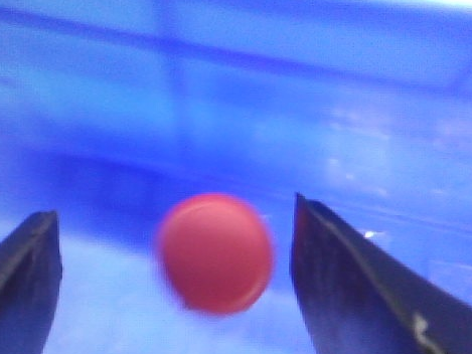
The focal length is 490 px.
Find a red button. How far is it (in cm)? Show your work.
Position in the image: (214, 244)
Edges: (197, 195), (237, 312)
Apparent size = √((237 - 197)² + (312 - 195)²) = 124 px
Actual size ≈ 4.1 cm
Depth = focal length × actual size / apparent size = 490 × 4.1 / 124 = 16.2 cm
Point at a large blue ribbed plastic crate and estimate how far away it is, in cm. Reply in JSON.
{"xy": [96, 63], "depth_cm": 17.1}
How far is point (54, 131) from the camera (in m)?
0.252
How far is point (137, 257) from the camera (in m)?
0.247
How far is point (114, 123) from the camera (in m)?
0.220
